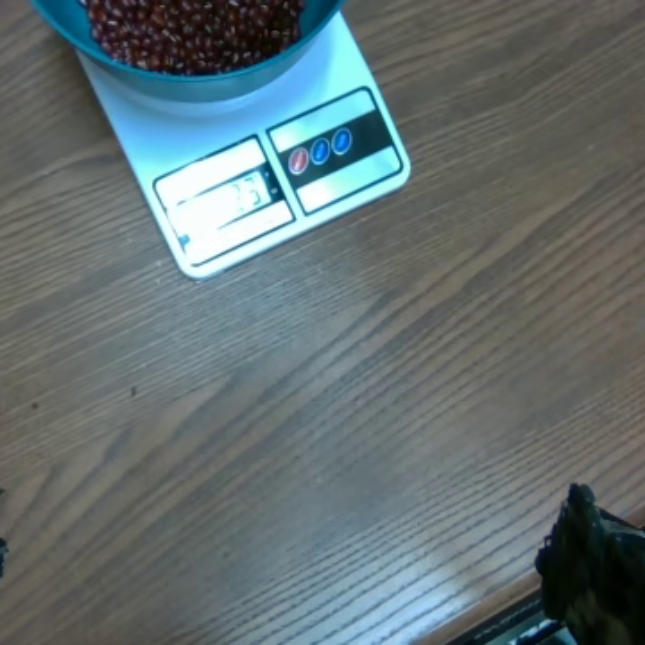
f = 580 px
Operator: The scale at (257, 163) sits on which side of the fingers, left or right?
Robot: The scale at (257, 163) is positioned to the gripper's left.
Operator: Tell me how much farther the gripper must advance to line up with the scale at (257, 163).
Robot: Along the tool axis, the scale at (257, 163) sits beyond the tool tip by 10.9 inches.
